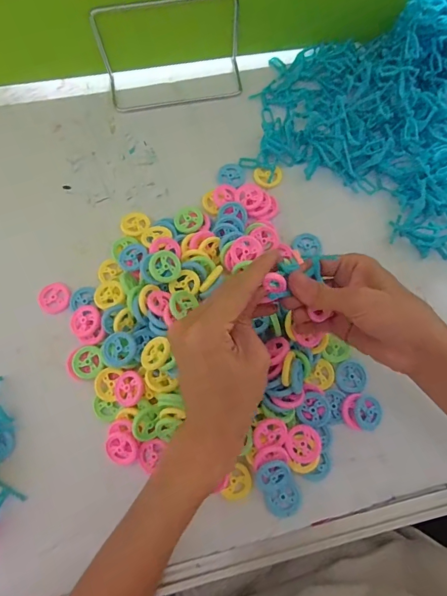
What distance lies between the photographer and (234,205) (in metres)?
0.399

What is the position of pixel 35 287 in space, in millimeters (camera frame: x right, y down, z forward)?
(-192, -11, 403)

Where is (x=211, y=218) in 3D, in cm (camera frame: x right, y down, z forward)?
(-1.2, -8.1, 39.8)

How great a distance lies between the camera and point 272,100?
44.4cm

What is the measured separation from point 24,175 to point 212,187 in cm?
20.5

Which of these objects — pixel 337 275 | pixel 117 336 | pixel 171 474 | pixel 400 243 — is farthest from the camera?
pixel 400 243

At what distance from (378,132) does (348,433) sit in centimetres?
30.9

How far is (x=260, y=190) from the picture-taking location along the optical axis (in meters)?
0.402

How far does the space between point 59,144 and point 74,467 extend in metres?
0.342

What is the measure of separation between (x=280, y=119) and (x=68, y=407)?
1.270 feet

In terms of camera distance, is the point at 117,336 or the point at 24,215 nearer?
the point at 117,336

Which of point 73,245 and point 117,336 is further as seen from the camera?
point 73,245

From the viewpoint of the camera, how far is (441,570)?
352 mm

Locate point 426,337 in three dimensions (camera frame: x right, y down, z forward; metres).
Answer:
(0.140, 0.027, 0.273)

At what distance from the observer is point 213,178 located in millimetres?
419

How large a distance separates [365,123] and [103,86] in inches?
11.82

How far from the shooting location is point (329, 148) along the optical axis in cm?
40.7

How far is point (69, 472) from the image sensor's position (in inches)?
15.49

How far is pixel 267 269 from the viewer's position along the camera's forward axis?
0.890ft

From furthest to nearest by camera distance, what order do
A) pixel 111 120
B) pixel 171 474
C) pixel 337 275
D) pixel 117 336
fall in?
pixel 111 120 → pixel 117 336 → pixel 337 275 → pixel 171 474

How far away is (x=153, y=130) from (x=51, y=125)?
11.5 centimetres

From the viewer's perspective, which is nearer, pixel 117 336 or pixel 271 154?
pixel 117 336

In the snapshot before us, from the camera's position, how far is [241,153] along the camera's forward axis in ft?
1.396
